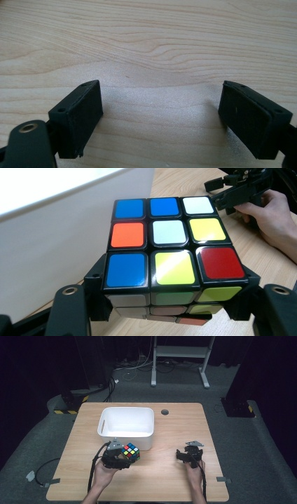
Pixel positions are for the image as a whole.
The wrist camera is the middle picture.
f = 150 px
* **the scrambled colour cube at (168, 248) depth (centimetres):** 7.5
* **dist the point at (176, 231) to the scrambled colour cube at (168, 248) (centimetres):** 1.2
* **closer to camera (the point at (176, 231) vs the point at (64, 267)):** point at (176, 231)
